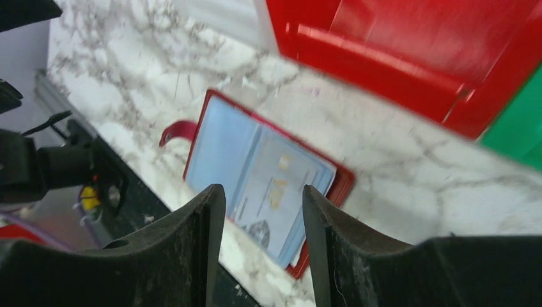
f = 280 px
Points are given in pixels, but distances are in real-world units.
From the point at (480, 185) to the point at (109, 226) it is 0.47 m.
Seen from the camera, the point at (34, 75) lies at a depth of 0.56 m.
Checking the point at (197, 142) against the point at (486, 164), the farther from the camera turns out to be the point at (197, 142).
